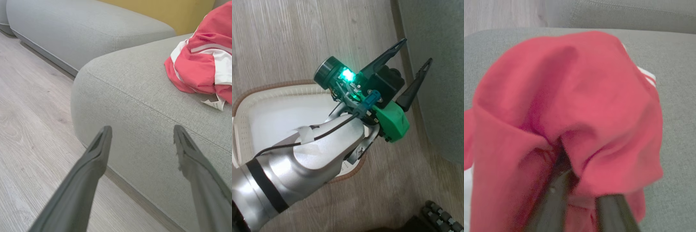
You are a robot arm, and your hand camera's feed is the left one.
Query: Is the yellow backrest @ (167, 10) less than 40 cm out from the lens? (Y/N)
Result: N.
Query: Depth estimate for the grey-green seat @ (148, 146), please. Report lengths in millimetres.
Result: Around 299 mm.
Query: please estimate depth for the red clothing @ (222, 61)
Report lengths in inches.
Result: Around 9.8 in.
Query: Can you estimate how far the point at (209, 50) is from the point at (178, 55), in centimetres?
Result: Around 6.6 cm.
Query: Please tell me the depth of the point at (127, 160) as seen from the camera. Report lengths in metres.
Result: Around 0.362 m.
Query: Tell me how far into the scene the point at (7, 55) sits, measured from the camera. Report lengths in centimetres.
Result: Around 117.6 cm.
